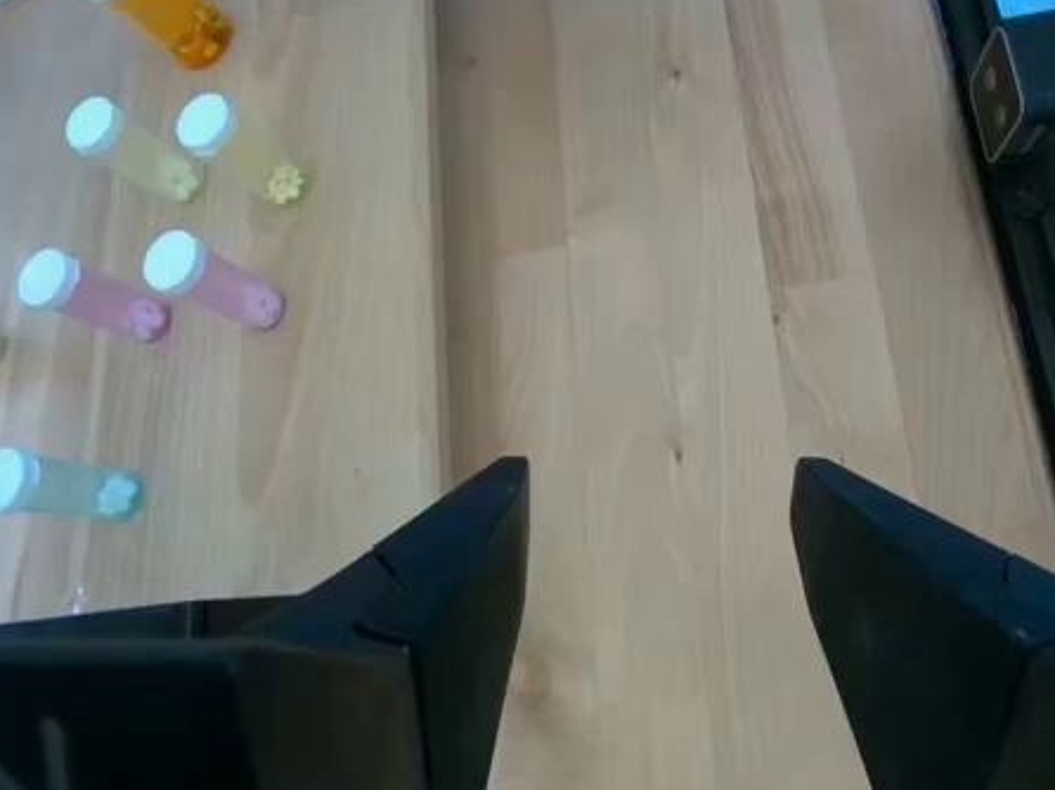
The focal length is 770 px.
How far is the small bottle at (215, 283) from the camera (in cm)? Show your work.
True size: about 6.4 cm
Endpoints: (150, 251), (282, 316)
Size in pixels = sqrt((282 - 150)^2 + (316 - 251)^2) = 147 px
Depth = focal length * true size / size in pixels = 770 * 6.4 / 147 = 33.5 cm
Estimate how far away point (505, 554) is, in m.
0.09
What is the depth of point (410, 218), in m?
0.36
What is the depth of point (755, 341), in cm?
34.7
